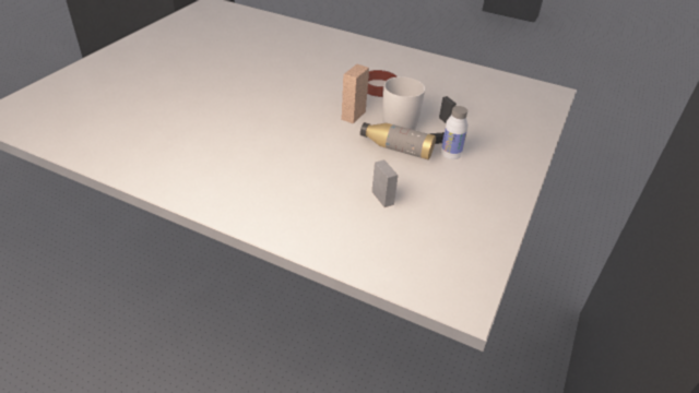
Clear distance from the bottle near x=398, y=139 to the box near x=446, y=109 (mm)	112
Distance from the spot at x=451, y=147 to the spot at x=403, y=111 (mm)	127
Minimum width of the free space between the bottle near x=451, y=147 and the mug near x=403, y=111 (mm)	75
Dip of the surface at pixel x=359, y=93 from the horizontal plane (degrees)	90
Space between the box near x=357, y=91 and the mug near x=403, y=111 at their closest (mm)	49
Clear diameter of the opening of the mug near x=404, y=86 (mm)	84
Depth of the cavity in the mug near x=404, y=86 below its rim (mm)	99
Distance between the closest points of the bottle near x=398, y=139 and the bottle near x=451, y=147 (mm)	16
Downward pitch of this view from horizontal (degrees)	40
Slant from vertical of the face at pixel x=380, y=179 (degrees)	1
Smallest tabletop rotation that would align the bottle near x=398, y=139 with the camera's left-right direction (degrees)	23
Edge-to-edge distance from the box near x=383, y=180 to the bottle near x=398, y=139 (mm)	117
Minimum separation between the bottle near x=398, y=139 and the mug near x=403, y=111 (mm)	17
